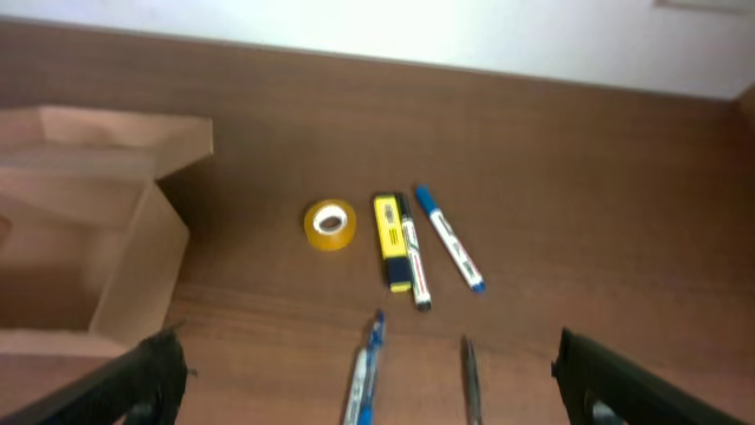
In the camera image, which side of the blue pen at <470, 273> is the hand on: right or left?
left
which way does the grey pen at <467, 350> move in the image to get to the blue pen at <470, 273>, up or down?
up
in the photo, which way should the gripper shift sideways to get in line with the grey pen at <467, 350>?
right
